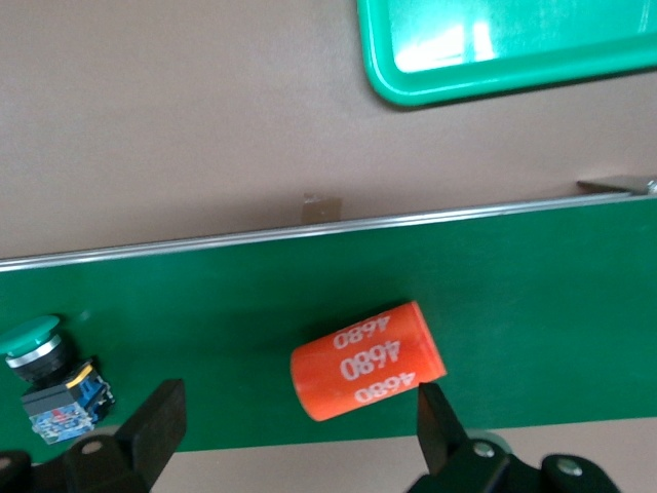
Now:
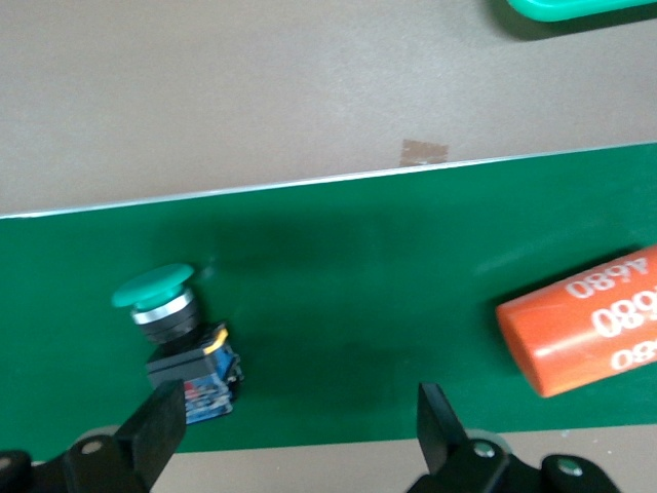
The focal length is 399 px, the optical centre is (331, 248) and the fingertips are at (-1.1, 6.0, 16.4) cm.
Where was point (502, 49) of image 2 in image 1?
[381, 119]
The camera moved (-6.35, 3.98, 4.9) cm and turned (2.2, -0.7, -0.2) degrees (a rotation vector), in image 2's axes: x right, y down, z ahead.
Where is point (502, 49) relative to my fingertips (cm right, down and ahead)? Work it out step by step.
Same point in image 1: (381, 119)
Lens distortion: small
Corrected for the turn = (381, 119) rotated by (-2.2, 0.7, 0.2) degrees = (386, 136)
Parallax in x = 386 - 502 = -116 px
Pixels from centre = 386 - 331 = 55 px
Depth = (focal length × move right - pixels from centre × move ahead) / parallax = (399 × (-6.35) - 55 × 4.9) / (-116) = (-2533.65 - 269.5) / (-116) = -2803.15 / (-116) = 24.2 cm
Right of the camera ≈ 10.5 cm
Down from the camera ≈ -12.2 cm
Offset = (right, down, depth) - fingertips = (10.5, -12.2, 24.2) - (-1.1, 6.0, 16.4) = (11.6, -18.2, 7.8) cm
Between the fingers? no
